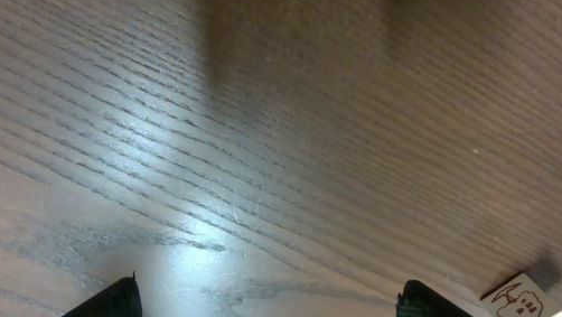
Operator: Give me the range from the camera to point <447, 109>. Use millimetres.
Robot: ~167 millimetres
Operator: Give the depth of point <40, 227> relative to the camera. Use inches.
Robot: ~7 inches
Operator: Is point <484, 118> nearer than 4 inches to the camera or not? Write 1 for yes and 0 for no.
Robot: 0
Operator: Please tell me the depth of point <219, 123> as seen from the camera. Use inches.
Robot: ~6 inches
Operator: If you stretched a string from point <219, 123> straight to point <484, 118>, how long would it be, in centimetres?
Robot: ~12 centimetres
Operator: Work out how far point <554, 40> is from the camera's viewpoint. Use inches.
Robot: ~6 inches
